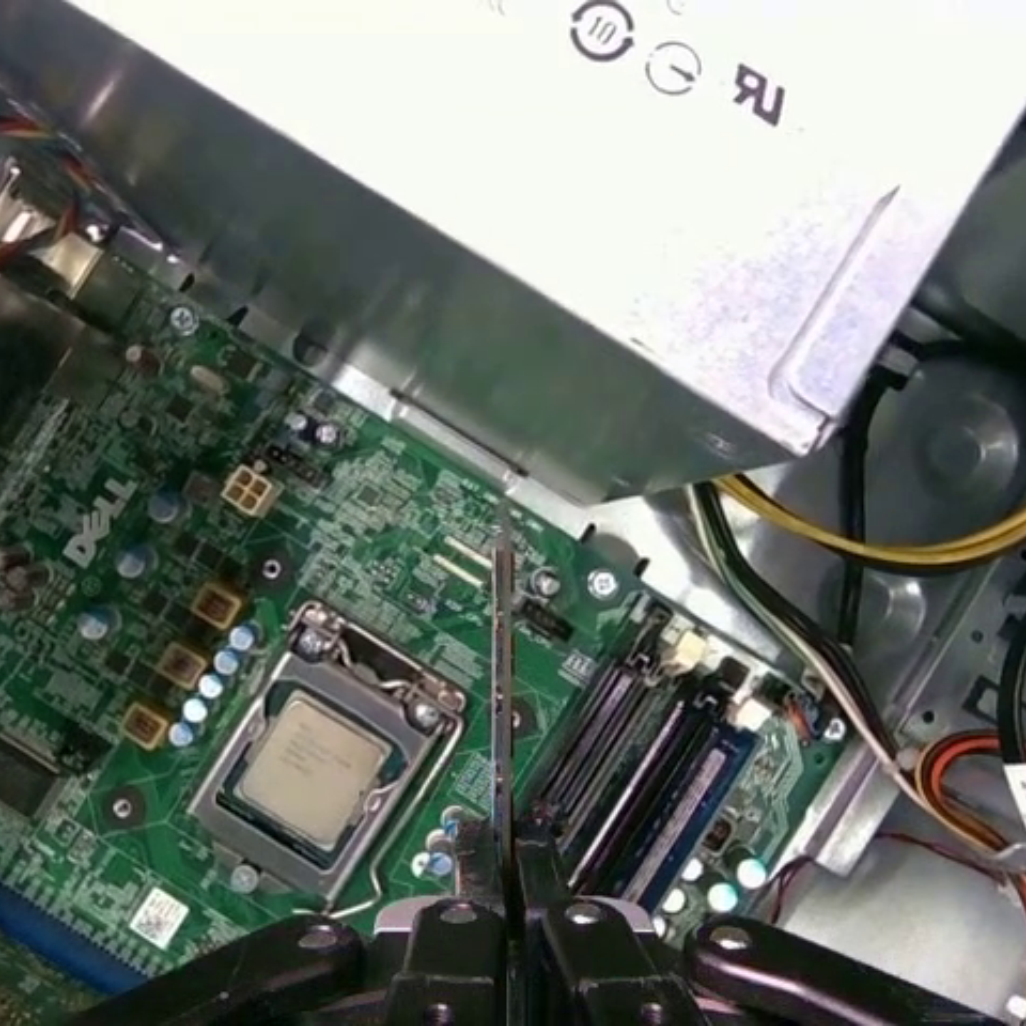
From the lens, the cpu socket is about 22.1cm away.
The cpu socket measures 4.9cm across.
Based on the photo, the length of the cpu socket is estimated at 6.9cm.
